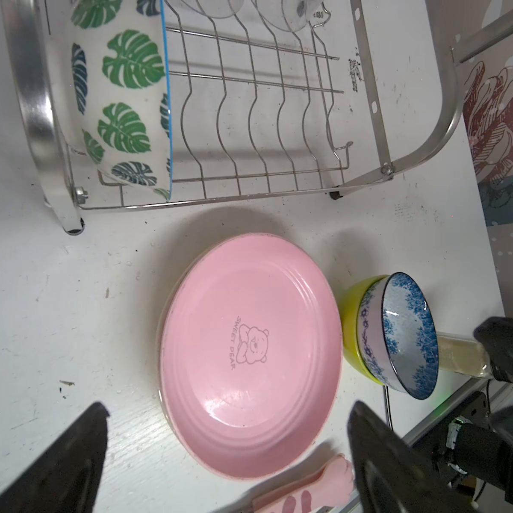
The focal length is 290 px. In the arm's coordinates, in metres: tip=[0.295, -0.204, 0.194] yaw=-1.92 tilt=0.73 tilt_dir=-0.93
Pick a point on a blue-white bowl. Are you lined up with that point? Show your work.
Blue-white bowl: at (396, 328)
Where the gripper would land if lowered vertically: (131, 337)
Gap right in the picture: about 0.300 m
Gap up in the picture: about -0.007 m (measured in the arm's xy plane; from this camera angle, the point appears above the landing spot)
Picture right, in the arm's axes = (cos(yaw), sin(yaw)) = (cos(-1.92), sin(-1.92)) = (-0.342, -0.940)
Picture up, in the arm's axes = (-sin(yaw), cos(yaw)) = (0.940, -0.342)
Move = gap right * picture right + gap up * picture up = 0.300 * (-0.342, -0.940) + (-0.007) * (0.940, -0.342) = (-0.109, -0.280) m
New position = tip + move = (0.295, -0.204) + (-0.109, -0.280) = (0.186, -0.484) m
Distance to move = sqrt((-0.109)^2 + (-0.280)^2) = 0.300 m
Lined up (within 0.02 m)? 0.300 >= 0.02, so no
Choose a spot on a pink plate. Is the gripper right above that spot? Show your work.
Pink plate: at (251, 335)
Where the gripper would land if lowered vertically: (131, 337)
Gap right in the picture: about 0.109 m
Gap up in the picture: about -0.004 m
Picture right, in the arm's axes = (cos(yaw), sin(yaw)) = (cos(-1.92), sin(-1.92)) = (-0.342, -0.940)
Picture up, in the arm's axes = (-sin(yaw), cos(yaw)) = (0.940, -0.342)
Move = gap right * picture right + gap up * picture up = 0.109 * (-0.342, -0.940) + (-0.004) * (0.940, -0.342) = (-0.041, -0.101) m
New position = tip + move = (0.295, -0.204) + (-0.041, -0.101) = (0.254, -0.305) m
Distance to move = sqrt((-0.041)^2 + (-0.101)^2) = 0.109 m
Lined up (within 0.02 m)? 0.109 >= 0.02, so no
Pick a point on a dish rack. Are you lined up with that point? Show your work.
Dish rack: at (271, 91)
Where the gripper would land if lowered vertically: (131, 337)
Gap right in the picture: about 0.151 m
Gap up in the picture: about 0.259 m
Picture right, in the arm's axes = (cos(yaw), sin(yaw)) = (cos(-1.92), sin(-1.92)) = (-0.342, -0.940)
Picture up, in the arm's axes = (-sin(yaw), cos(yaw)) = (0.940, -0.342)
Move = gap right * picture right + gap up * picture up = 0.151 * (-0.342, -0.940) + 0.259 * (0.940, -0.342) = (0.192, -0.231) m
New position = tip + move = (0.295, -0.204) + (0.192, -0.231) = (0.487, -0.435) m
Distance to move = sqrt(0.192^2 + (-0.231)^2) = 0.300 m
Lined up (within 0.02 m)? 0.300 >= 0.02, so no
